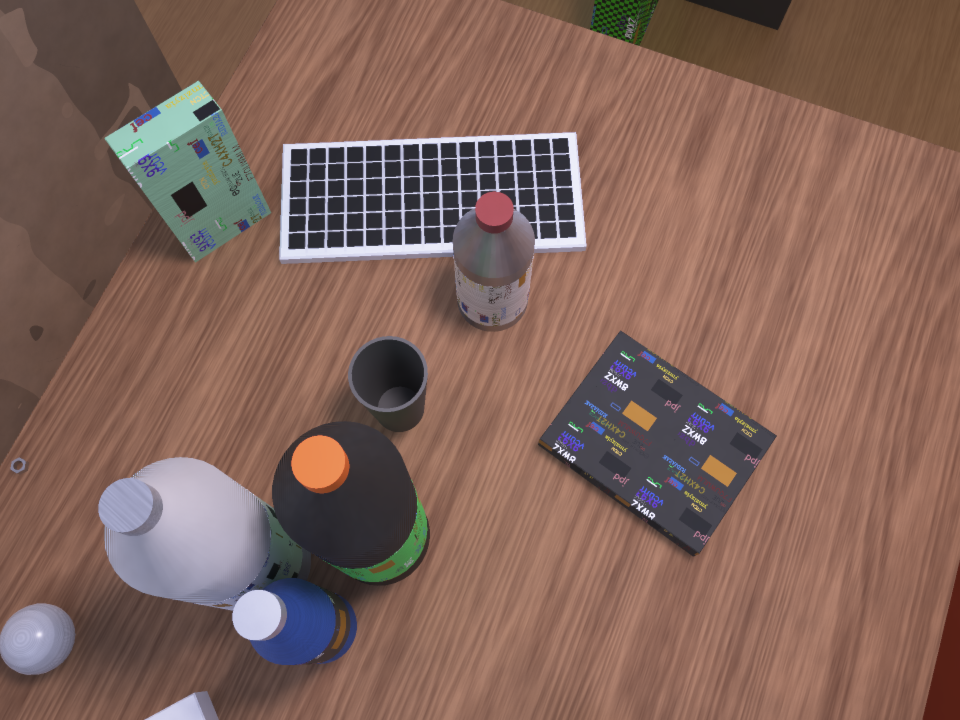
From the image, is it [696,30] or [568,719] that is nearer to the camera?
[568,719]

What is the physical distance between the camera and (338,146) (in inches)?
35.41

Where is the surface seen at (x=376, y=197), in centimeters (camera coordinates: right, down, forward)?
(-10.3, -16.2, 87.7)

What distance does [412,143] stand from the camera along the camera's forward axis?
0.90 metres

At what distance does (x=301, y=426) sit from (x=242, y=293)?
150mm

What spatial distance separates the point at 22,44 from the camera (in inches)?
44.50

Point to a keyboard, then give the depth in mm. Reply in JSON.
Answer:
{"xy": [423, 194], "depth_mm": 878}

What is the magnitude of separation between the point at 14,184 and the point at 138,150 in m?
0.62

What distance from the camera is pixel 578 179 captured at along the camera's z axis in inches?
34.86

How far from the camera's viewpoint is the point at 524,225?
0.73m

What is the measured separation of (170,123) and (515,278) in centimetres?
30.9

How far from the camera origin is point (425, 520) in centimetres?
73.0

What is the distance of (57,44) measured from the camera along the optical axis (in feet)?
3.90

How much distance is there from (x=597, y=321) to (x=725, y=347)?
4.89 inches

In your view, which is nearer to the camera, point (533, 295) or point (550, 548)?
point (550, 548)

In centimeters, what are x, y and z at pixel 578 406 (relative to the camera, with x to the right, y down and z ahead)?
(8.9, 4.2, 79.9)

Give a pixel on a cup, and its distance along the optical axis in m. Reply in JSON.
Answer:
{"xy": [390, 381], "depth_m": 0.812}

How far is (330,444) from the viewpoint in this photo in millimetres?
496
